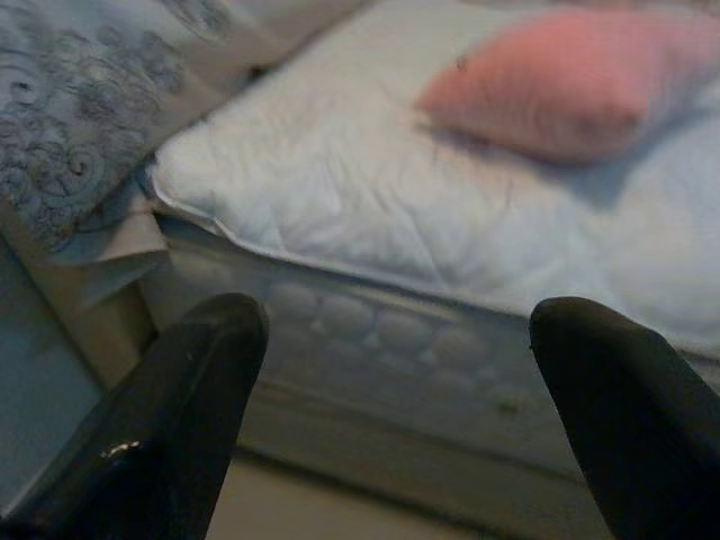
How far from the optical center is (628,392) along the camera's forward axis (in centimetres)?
6.9

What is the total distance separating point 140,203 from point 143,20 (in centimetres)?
22.2

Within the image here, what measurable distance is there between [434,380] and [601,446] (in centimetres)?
51.5

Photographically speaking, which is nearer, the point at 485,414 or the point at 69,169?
the point at 69,169

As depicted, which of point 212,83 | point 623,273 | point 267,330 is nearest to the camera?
point 267,330

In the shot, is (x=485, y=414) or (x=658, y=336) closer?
(x=658, y=336)

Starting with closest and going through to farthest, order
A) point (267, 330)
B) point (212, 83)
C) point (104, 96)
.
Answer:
point (267, 330) < point (104, 96) < point (212, 83)

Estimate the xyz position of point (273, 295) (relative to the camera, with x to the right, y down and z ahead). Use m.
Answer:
(-0.112, 0.033, 0.582)

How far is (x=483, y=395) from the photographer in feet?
1.852

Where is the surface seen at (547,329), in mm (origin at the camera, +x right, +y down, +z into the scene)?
(39, 13, 97)

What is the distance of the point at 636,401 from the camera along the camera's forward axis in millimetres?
68

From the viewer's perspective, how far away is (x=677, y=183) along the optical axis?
52.3 centimetres

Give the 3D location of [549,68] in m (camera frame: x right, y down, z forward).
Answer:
(0.196, -0.210, 0.479)

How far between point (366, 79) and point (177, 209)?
1.349ft

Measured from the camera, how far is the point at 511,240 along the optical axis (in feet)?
1.593

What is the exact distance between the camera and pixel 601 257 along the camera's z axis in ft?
1.529

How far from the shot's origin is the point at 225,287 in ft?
1.986

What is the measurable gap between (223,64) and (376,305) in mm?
442

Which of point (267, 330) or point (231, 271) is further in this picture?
point (231, 271)

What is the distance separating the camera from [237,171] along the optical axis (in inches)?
22.52

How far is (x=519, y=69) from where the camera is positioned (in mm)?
502

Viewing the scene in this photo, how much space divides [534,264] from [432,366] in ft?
0.580

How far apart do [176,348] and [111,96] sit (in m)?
0.566
